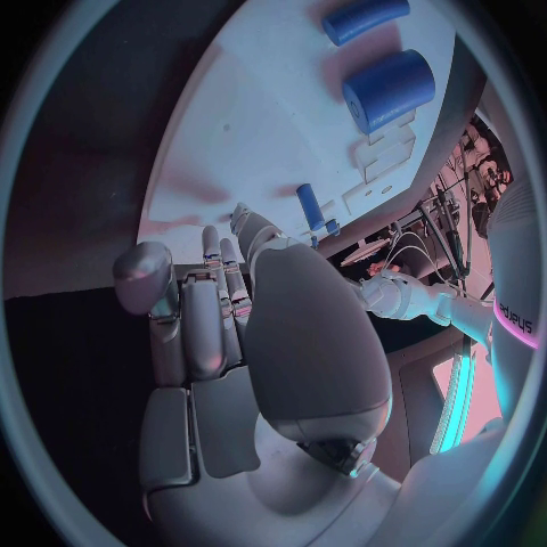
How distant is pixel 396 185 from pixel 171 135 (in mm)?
345

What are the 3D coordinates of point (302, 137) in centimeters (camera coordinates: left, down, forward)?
(-2.6, -8.3, 9.9)

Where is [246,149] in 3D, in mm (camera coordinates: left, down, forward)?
(16, -69, 94)

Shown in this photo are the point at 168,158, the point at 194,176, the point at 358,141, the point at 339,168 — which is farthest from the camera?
the point at 339,168

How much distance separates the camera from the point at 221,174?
0.105 meters

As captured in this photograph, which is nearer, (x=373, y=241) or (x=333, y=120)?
(x=333, y=120)

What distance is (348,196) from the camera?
8.16 inches

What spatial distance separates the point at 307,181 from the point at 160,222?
155 millimetres

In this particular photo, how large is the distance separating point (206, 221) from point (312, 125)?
121 mm

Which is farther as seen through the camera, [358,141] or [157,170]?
[358,141]

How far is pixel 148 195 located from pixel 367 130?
16.1 cm

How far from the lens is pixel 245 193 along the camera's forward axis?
0.136 metres

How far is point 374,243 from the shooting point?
4.654ft

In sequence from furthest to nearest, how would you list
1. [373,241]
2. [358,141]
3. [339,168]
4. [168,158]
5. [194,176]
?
[373,241] → [339,168] → [358,141] → [194,176] → [168,158]

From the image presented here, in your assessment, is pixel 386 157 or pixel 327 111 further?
pixel 386 157

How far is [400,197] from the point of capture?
0.302 m

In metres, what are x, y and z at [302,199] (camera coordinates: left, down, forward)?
(-0.032, -0.056, 0.141)

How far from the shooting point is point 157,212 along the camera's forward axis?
10.4 centimetres

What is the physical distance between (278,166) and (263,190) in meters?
0.027

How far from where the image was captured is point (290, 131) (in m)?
0.092

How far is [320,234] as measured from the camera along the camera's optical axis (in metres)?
0.342

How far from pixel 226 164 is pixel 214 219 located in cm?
6.1

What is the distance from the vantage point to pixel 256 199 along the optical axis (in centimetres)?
15.2
